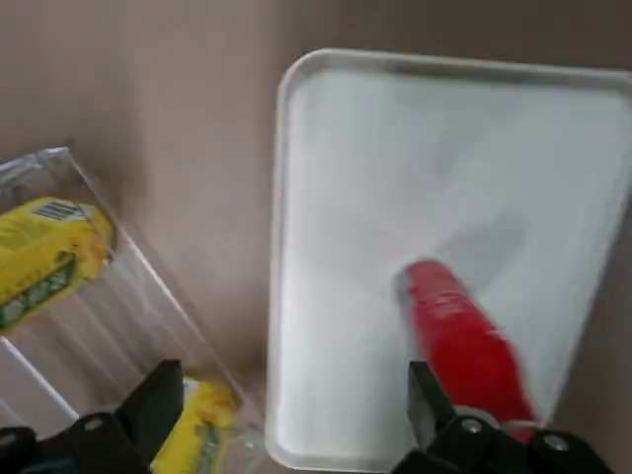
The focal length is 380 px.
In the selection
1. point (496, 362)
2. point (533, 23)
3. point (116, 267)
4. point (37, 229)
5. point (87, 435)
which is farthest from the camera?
point (116, 267)

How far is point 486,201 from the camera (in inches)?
12.28

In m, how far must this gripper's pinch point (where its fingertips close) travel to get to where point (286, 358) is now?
0.214

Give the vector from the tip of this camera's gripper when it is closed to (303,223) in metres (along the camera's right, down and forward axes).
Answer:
(-0.003, -0.066, 0.163)

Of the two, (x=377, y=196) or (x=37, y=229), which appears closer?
(x=37, y=229)

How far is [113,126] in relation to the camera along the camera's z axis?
0.295 metres

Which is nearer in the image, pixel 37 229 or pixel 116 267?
pixel 37 229

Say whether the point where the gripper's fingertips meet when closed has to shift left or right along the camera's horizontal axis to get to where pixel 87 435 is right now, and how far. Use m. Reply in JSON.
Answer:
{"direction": "left", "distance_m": 0.047}

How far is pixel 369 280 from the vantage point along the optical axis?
0.335 meters

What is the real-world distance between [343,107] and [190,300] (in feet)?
0.691

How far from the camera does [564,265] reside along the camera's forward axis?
329 mm

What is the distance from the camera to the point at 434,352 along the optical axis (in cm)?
19.5

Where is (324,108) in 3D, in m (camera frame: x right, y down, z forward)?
(0.005, -0.102, 0.290)

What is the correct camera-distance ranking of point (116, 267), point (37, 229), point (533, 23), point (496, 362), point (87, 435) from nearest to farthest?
1. point (87, 435)
2. point (496, 362)
3. point (37, 229)
4. point (533, 23)
5. point (116, 267)

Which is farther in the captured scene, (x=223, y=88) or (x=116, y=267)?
(x=116, y=267)

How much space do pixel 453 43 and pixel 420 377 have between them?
25.1 cm

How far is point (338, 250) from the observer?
0.326m

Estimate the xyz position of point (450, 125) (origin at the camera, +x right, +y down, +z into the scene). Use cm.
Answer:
(10.2, -9.0, 29.4)

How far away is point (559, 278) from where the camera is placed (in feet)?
1.093

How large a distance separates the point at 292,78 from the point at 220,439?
0.313 metres

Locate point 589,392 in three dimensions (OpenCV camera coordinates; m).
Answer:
(0.265, 0.146, 0.370)

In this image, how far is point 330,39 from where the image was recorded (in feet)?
0.903

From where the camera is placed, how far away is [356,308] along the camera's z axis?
34.3 centimetres

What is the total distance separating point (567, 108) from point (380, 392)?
11.49 inches

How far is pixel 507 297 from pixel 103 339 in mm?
371

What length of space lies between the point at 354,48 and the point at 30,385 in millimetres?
426

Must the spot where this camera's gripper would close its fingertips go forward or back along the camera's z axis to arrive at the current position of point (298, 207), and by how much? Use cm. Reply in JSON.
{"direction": "forward", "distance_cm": 15.9}
